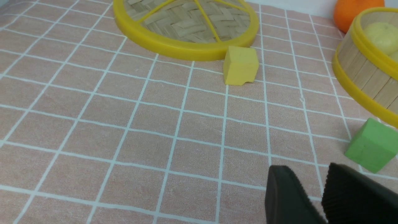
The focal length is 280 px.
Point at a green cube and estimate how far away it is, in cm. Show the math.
Position in the image: (371, 145)
Opposite edges: (362, 166), (386, 126)
Apparent size = √((386 − 362)² + (166 − 126)²) = 47 px
Actual size ≈ 4.8 cm
Depth = focal length × actual size / apparent size = 280 × 4.8 / 47 = 28.6 cm
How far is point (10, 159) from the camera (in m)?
0.230
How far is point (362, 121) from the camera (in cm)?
34.1
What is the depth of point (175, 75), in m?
0.343
